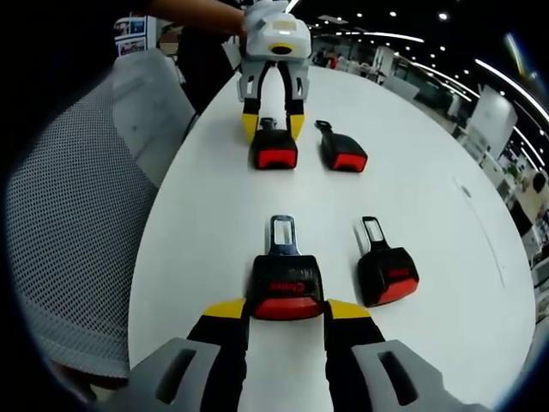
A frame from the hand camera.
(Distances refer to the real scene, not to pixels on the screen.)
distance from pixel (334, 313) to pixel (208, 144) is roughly 275 millimetres
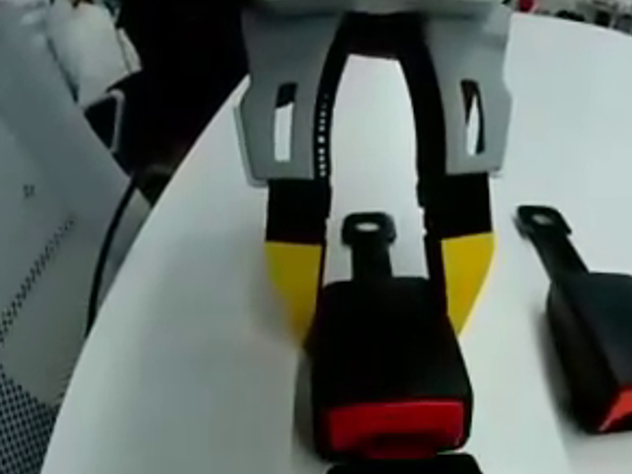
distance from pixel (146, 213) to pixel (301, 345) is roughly 178 millimetres
